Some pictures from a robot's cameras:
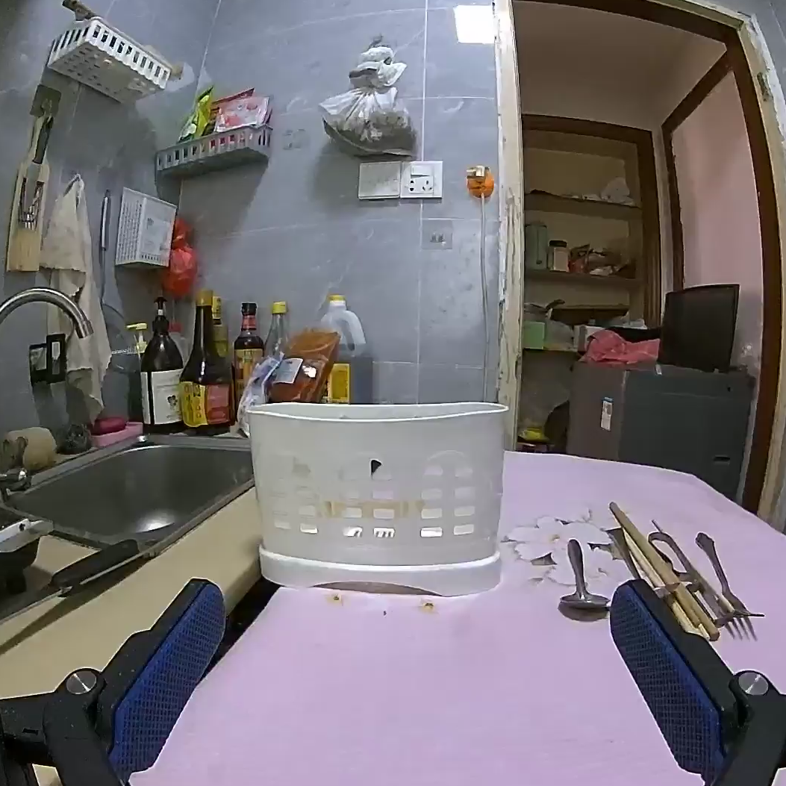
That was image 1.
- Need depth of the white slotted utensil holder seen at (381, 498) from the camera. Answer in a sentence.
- The distance from the camera to the white slotted utensil holder seen at (381, 498) comes out to 11.8 inches.
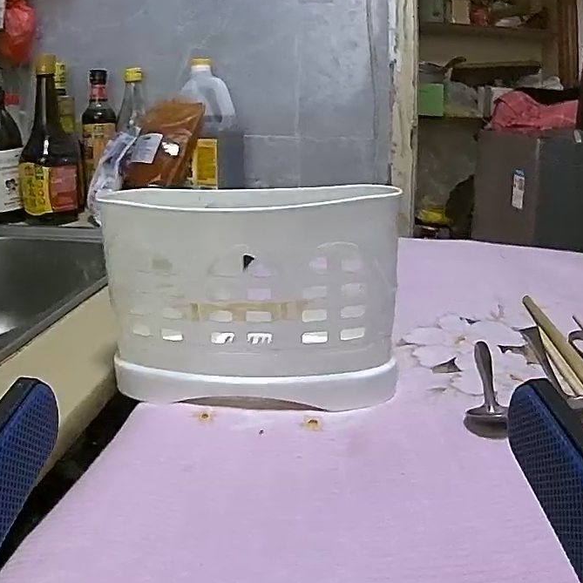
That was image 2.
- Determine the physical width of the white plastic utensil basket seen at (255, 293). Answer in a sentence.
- The breadth of the white plastic utensil basket seen at (255, 293) is about 6.9 inches.
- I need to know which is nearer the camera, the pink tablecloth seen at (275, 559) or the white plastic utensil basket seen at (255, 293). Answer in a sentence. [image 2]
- Between the white plastic utensil basket seen at (255, 293) and the pink tablecloth seen at (275, 559), the nearer to the camera turns out to be the pink tablecloth.
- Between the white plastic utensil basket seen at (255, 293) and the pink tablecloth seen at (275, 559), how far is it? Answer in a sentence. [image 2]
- Between the pink tablecloth seen at (275, 559) and the white plastic utensil basket seen at (255, 293), the distance is 5.8 inches.
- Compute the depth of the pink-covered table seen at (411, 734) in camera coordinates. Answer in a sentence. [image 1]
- Relative to the camera, the pink-covered table seen at (411, 734) sits at a depth of 7.4 inches.
